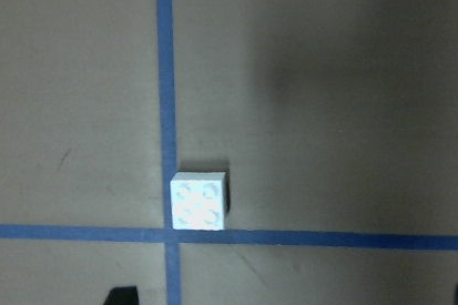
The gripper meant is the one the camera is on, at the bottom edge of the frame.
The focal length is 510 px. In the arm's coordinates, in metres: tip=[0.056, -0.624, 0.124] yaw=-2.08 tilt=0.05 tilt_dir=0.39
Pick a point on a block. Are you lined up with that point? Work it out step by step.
Block: at (197, 193)
Going straight down, the gripper lands at: (290, 172)
Error right in the image ≈ -0.058 m
Error up in the image ≈ -0.009 m
Image right, in the arm's axes = (cos(yaw), sin(yaw)) = (cos(-2.08), sin(-2.08)) = (-0.487, -0.873)
Image up, in the arm's axes = (-sin(yaw), cos(yaw)) = (0.873, -0.487)
Move = error right · image right + error up · image up = -0.058 · (-0.487, -0.873) + (-0.009) · (0.873, -0.487) = (0.020, 0.055) m
Goal = tip + move = (0.056, -0.624) + (0.020, 0.055) = (0.076, -0.569) m
Length of the move = √(0.020² + 0.055²) = 0.059 m
Lined up (within 0.02 m)? 0.059 ≥ 0.02, so no
